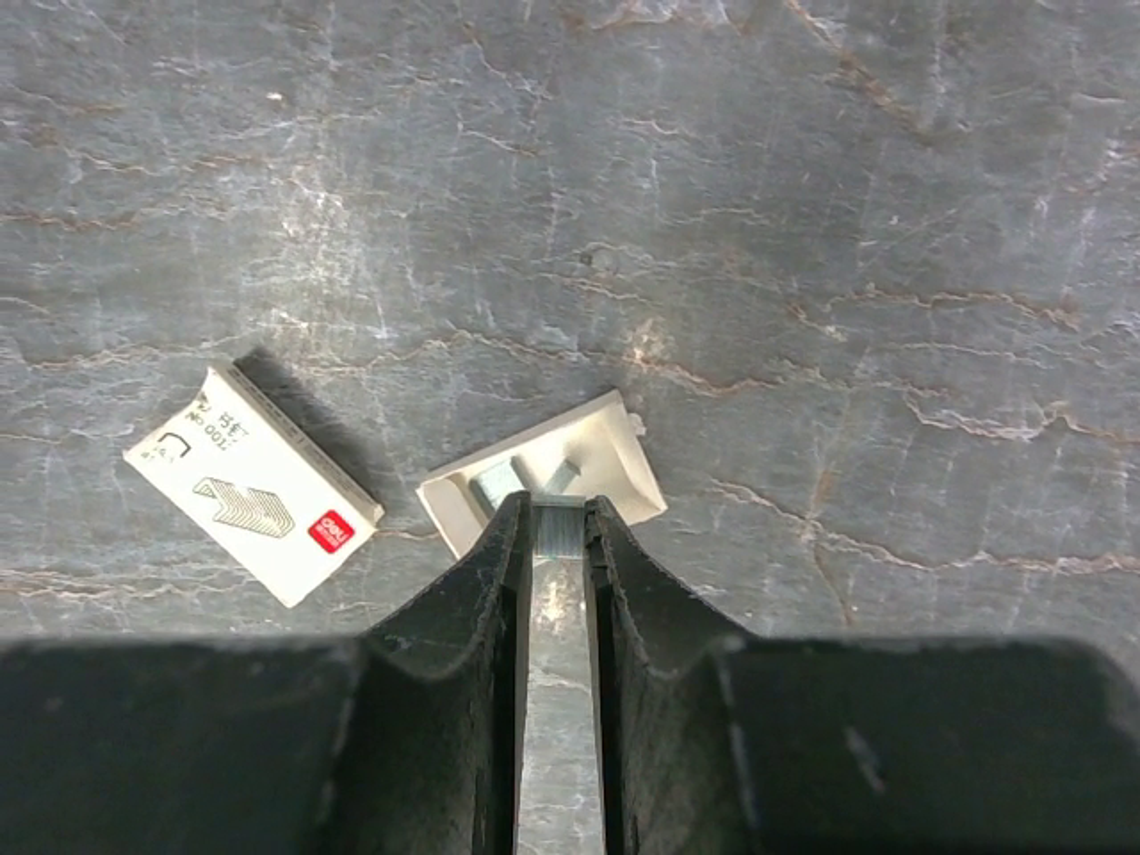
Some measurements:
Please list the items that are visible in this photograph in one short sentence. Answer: Two small white boxes, some metal staples and a pair of dark gripper jaws are visible on a grey stone-patterned surface.
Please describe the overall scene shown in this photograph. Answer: The view looks down on a grey, stone-patterned surface with pale and brownish veins. A printed white carton with a red logo lies at the left, and an open white box with metal pieces inside it lies near the centre. Two dark gripper jaws extend from the bottom edge towards the open box, with a strip of staples between their tips.
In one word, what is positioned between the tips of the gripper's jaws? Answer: Staples
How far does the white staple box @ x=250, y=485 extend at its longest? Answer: 50 millimeters.
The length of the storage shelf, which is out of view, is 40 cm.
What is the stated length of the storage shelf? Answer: It is 40 cm.
